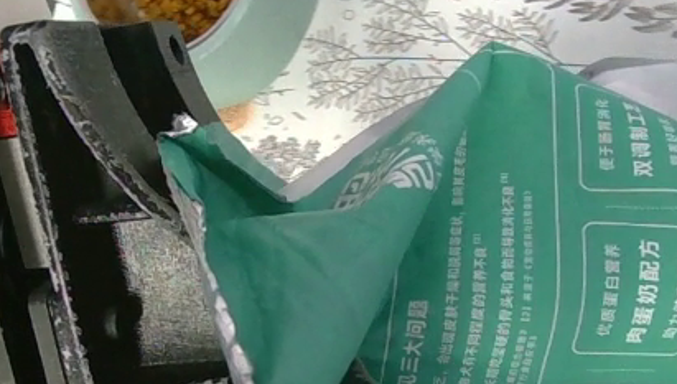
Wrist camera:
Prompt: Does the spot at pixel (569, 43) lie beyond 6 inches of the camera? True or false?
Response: True

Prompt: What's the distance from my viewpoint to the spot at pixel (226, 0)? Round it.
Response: The camera sees the spot at pixel (226, 0) at a depth of 16 inches.

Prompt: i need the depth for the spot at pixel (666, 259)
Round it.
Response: The spot at pixel (666, 259) has a depth from the camera of 6 inches.

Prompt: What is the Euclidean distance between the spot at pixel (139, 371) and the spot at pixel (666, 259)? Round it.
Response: A straight line from the spot at pixel (139, 371) to the spot at pixel (666, 259) would be 5 inches long.

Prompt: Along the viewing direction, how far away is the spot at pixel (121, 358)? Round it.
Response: The camera is separated from the spot at pixel (121, 358) by 6 inches.

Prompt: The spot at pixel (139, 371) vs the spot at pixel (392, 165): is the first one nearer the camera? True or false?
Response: False

